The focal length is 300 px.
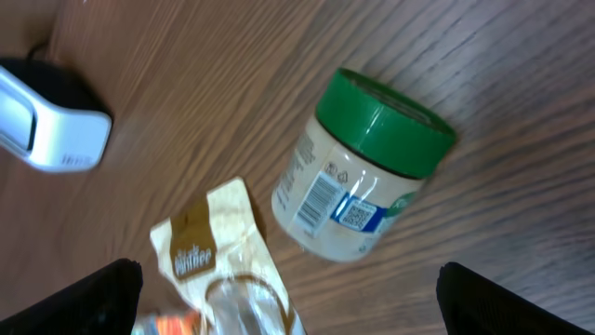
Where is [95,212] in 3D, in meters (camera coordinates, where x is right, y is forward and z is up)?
(-0.277, 0.415, -0.065)

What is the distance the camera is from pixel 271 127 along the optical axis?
9.08 inches

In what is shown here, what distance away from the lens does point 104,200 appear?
0.394 meters

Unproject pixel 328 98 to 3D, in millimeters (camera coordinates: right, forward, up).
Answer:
(16, 141, 32)

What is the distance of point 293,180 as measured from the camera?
6.05 inches

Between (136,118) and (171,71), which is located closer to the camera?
(171,71)

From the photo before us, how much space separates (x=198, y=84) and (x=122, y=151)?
0.154m

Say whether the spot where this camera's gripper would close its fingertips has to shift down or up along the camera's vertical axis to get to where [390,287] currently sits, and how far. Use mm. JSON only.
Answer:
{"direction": "down", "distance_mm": 48}

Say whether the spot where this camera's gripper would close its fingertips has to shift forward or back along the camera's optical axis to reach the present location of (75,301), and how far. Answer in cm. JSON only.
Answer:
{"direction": "back", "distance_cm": 2.6}

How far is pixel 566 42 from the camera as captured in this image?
13.6 centimetres

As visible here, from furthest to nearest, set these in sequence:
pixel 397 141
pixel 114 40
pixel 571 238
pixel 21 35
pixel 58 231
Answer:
pixel 58 231 → pixel 21 35 → pixel 114 40 → pixel 571 238 → pixel 397 141

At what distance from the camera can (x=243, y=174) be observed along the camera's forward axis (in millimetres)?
255

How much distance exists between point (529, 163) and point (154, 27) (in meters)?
0.307

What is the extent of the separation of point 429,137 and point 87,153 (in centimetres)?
37.9

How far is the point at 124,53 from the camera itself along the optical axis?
12.22 inches

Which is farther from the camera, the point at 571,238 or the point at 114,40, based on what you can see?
the point at 114,40

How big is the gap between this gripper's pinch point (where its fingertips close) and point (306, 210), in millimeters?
56

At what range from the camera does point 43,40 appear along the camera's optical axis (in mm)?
383

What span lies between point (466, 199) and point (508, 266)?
0.043 meters

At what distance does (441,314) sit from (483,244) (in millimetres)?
56

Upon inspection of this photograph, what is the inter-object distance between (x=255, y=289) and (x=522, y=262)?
0.189 meters

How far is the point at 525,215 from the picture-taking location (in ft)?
0.514

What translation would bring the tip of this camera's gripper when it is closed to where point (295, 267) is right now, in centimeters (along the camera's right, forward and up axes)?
(0.1, 15.0, -4.8)

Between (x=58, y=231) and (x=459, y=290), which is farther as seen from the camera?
(x=58, y=231)

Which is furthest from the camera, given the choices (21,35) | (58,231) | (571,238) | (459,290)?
(58,231)

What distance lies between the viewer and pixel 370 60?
0.183 metres

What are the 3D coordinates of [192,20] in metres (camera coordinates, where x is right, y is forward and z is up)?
(-0.085, 0.251, 0.122)
